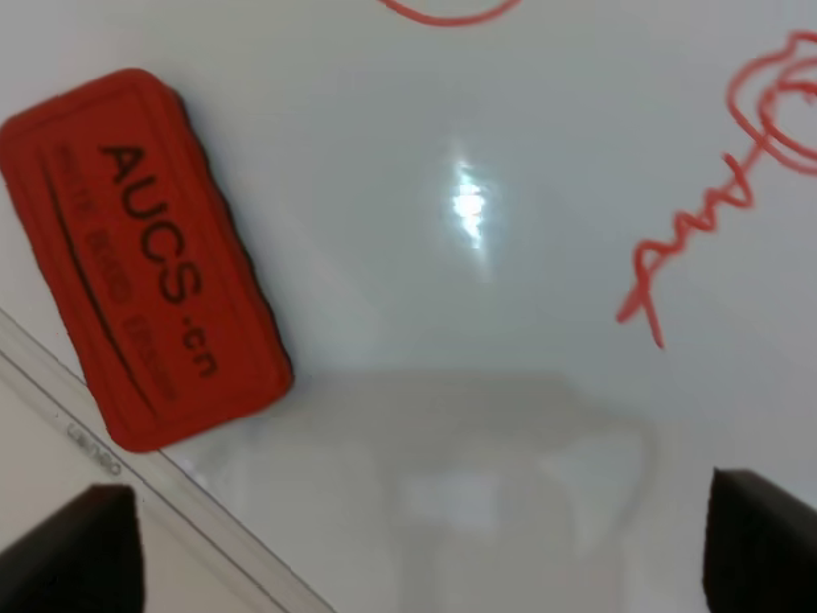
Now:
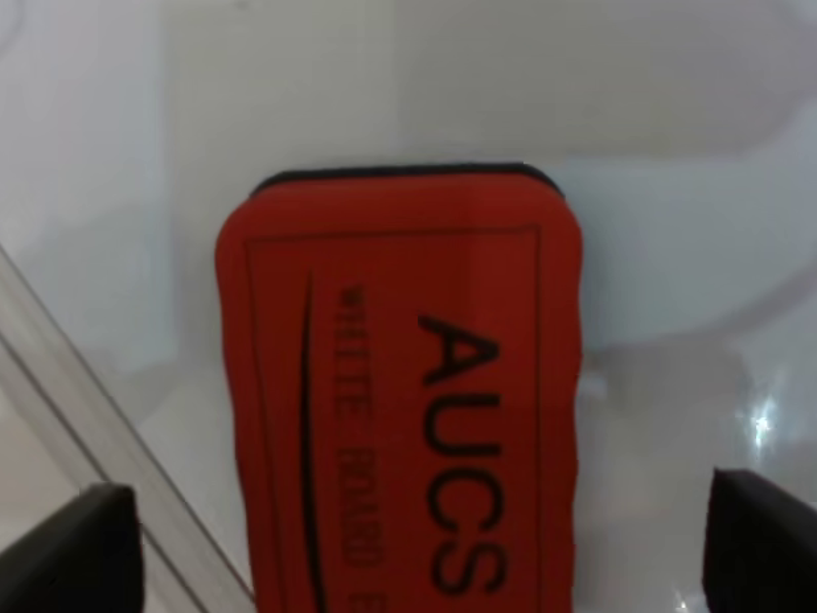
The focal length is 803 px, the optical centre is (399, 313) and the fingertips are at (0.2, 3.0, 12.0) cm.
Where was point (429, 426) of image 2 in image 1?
[127, 205]
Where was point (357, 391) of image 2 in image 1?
[83, 199]
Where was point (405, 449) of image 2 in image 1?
[118, 222]
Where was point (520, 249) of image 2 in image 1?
[130, 98]
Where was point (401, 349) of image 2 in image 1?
[94, 165]
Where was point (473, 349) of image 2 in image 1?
[131, 155]
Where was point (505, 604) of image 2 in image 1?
[208, 297]
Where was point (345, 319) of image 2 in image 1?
[63, 163]
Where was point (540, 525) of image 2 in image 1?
[207, 242]
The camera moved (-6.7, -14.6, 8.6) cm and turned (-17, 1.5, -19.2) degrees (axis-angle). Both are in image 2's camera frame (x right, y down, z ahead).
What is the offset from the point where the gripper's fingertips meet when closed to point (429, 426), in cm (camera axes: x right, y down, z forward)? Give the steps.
Match in image 1: (127, 205)
Lens distortion: small
Without the rotation = (127, 205) rotated by (17, -1.5, 19.2) degrees = (172, -155)
Parallax in y = -155 - 426 = -581 px
Pixels from centre = -155 - 313 = -468 px
Depth = (focal length * move down - pixels from centre * move ahead) / parallax = (803 * (-14.6) - (-468) * 8.6) / (-581) = (-11723.8 - (-4024.8)) / (-581) = -7699 / (-581) = 13.3 cm
Right of the camera = (x - centre x) * depth / focal length = (429 - 399) * 13.3 / 803 = 0.5 cm
Down from the camera = (y - centre y) * depth / focal length = (426 - 313) * 13.3 / 803 = 1.9 cm
From the fingertips = (right, down, depth) - fingertips = (0.5, 1.9, 13.3) - (0.2, 3.0, 12.0) = (0.3, -1.1, 1.3) cm
Would the fingertips close on that exact spot? no
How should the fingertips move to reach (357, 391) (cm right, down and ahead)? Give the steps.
Match in image 1: (83, 199)
Lens distortion: small
Without the rotation = (83, 199) rotated by (17, -1.5, 19.2) degrees = (126, -180)
Parallax in y = -180 - 391 = -571 px
Pixels from centre = -180 - 313 = -493 px
Depth = (focal length * move down - pixels from centre * move ahead) / parallax = (803 * (-14.6) - (-493) * 8.6) / (-571) = (-11723.8 - (-4239.8)) / (-571) = -7484 / (-571) = 13.1 cm
Right of the camera = (x - centre x) * depth / focal length = (357 - 399) * 13.1 / 803 = -0.7 cm
Down from the camera = (y - centre y) * depth / focal length = (391 - 313) * 13.1 / 803 = 1.3 cm
From the fingertips = (right, down, depth) - fingertips = (-0.7, 1.3, 13.1) - (0.2, 3.0, 12.0) = (-0.9, -1.7, 1.1) cm
Would the fingertips close on that exact spot? no
